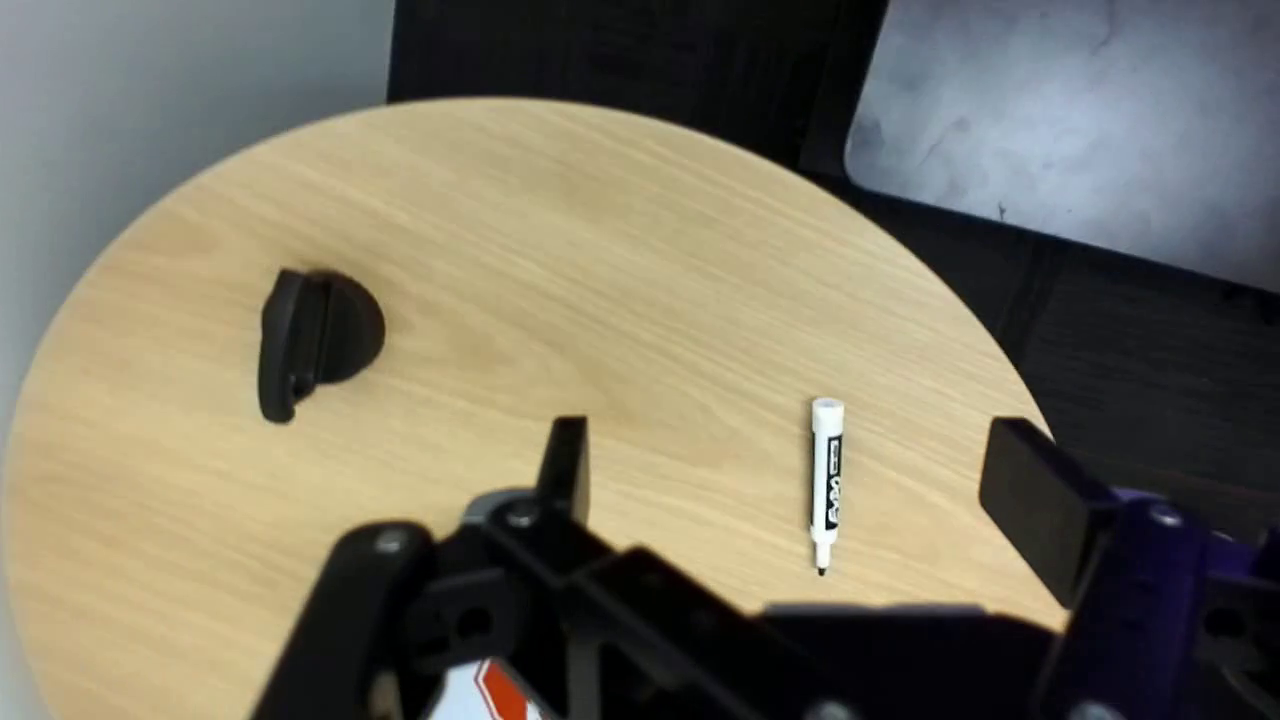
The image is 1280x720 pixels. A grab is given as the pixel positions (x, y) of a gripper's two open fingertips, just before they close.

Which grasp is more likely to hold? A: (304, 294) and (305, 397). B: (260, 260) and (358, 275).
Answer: B

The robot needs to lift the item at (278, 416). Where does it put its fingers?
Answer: [[251, 361], [348, 386]]

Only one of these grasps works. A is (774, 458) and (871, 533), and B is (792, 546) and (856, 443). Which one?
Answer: A

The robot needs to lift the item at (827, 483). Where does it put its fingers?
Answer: [[793, 481], [853, 482]]

